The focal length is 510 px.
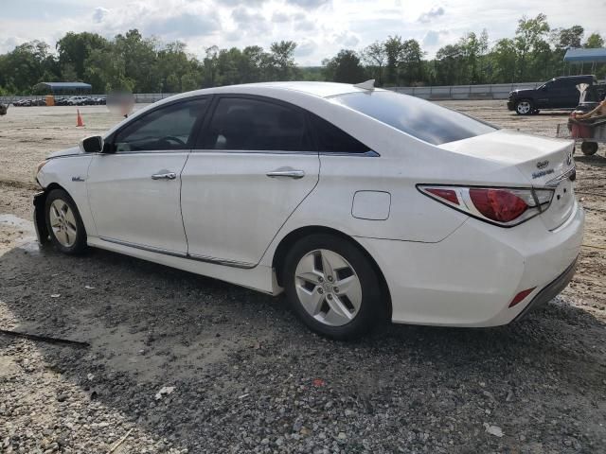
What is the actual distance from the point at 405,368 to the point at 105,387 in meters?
1.81

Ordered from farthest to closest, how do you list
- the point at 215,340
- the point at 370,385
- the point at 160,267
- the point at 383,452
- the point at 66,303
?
the point at 160,267 > the point at 66,303 > the point at 215,340 > the point at 370,385 > the point at 383,452

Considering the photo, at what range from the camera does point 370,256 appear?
10.2 feet

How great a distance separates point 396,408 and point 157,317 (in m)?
2.01

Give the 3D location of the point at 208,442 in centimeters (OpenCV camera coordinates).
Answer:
(-47, 108, 256)

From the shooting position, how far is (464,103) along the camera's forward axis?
36906 millimetres

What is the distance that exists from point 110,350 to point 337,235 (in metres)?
1.72

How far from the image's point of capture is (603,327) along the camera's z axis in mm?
3547

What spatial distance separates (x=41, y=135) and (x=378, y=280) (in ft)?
65.0

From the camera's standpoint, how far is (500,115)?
23.4 m

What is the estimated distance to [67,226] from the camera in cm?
518

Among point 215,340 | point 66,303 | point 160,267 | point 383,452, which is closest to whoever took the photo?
point 383,452

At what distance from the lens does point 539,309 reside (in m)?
3.86

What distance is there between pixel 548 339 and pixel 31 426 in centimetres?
319

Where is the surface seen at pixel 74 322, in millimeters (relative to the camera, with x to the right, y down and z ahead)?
(-1728, 719, 3854)

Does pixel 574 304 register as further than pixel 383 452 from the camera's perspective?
Yes

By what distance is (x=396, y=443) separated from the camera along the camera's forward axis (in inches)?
98.8

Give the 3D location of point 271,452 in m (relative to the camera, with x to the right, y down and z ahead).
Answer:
(-0.15, 1.09, 2.47)

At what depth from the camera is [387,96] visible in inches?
155

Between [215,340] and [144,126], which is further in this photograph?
[144,126]

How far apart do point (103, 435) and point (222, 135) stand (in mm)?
2217

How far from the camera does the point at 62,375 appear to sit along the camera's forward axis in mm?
3156
